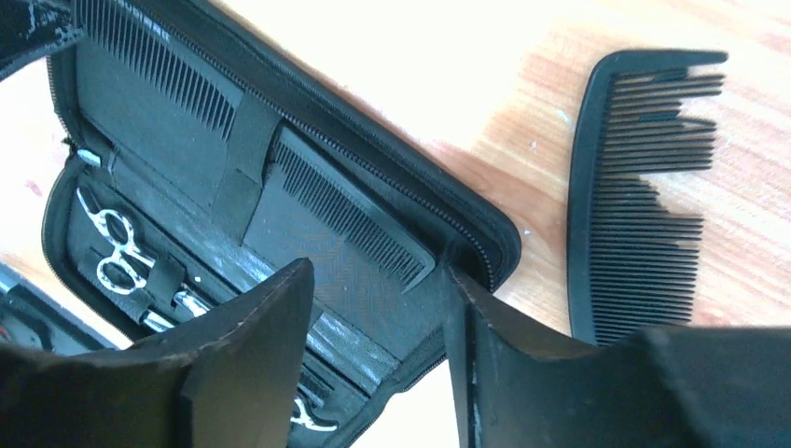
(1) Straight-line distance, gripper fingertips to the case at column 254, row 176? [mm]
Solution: 65 millimetres
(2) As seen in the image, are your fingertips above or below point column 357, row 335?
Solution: above
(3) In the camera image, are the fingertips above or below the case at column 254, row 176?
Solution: below
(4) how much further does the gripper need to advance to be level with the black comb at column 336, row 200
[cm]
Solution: 2.7 centimetres
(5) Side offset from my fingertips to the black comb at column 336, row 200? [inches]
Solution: left: 0.6 inches
